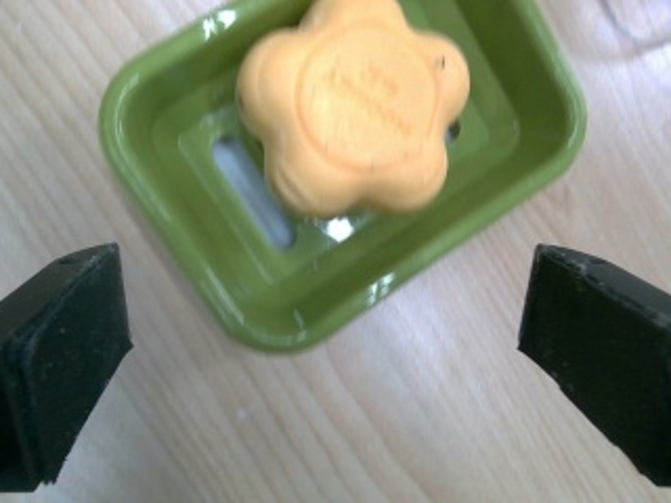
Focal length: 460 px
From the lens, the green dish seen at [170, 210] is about 118 millimeters away.
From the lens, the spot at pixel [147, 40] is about 143 millimeters away.
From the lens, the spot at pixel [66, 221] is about 143 millimeters away.
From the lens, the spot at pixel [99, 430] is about 151 millimeters away.
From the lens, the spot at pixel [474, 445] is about 181 millimeters away.
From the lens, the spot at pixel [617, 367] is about 75 millimeters away.
